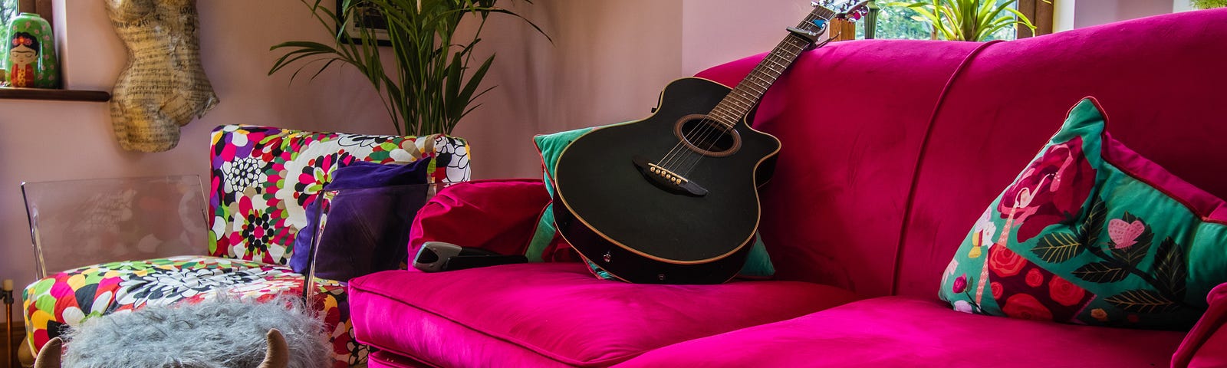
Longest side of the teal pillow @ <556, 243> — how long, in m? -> 0.535 m
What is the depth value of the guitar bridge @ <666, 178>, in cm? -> 235.9 cm
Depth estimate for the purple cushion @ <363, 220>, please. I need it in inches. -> 102.7 in
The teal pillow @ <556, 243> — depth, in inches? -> 103.2 in
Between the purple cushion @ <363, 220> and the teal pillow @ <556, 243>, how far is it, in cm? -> 42.7 cm
